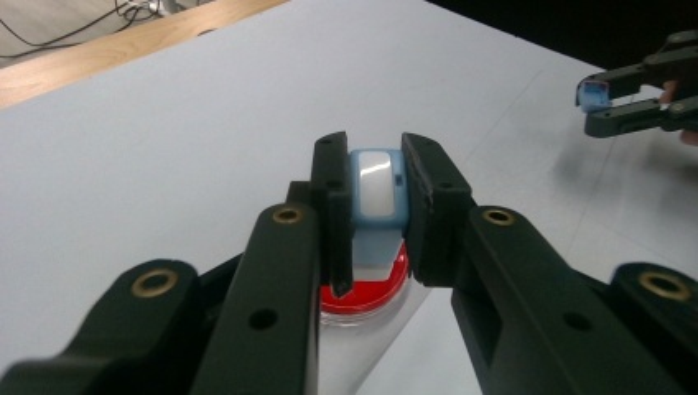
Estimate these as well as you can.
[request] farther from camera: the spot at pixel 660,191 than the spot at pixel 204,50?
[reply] No.
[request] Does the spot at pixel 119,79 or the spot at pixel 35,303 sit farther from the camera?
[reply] spot at pixel 119,79
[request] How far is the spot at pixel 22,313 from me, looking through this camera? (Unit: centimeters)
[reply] 17.9
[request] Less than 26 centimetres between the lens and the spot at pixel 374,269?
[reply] Yes.
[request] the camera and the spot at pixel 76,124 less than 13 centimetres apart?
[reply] No.
